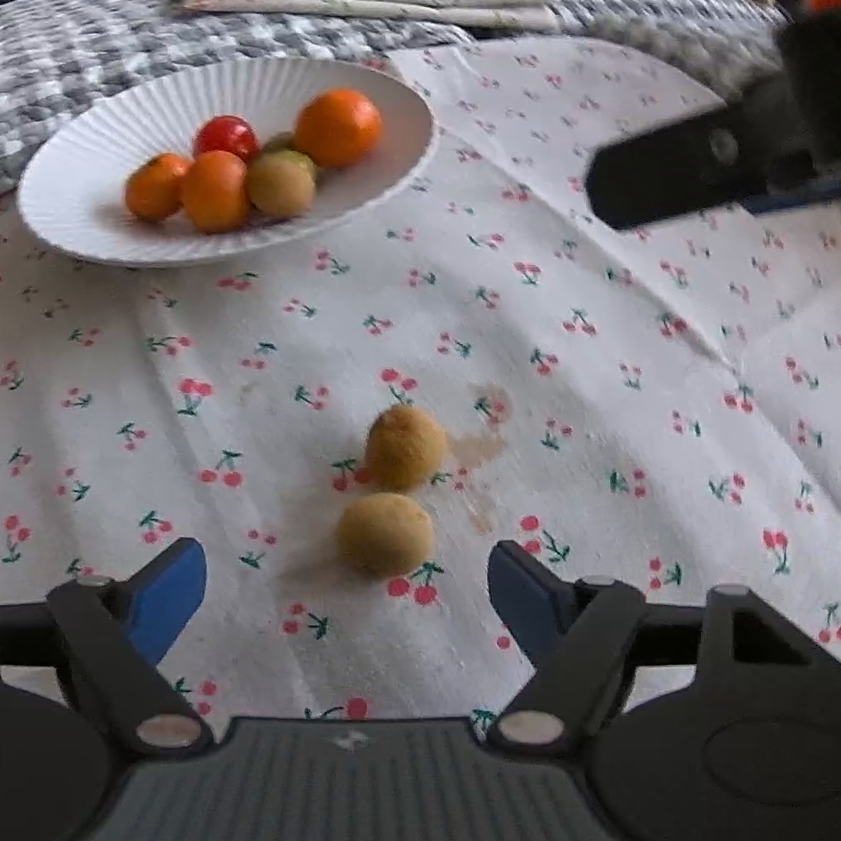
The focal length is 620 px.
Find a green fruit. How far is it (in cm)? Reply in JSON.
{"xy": [281, 187], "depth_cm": 24.7}
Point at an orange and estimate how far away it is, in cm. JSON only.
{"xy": [337, 128], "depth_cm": 26.6}
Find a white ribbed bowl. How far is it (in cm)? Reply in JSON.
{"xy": [70, 191], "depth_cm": 27.7}
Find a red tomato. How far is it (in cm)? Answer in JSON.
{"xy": [226, 131], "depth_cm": 29.1}
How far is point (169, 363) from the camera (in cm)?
23.6
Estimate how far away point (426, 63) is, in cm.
37.6
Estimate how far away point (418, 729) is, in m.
0.06
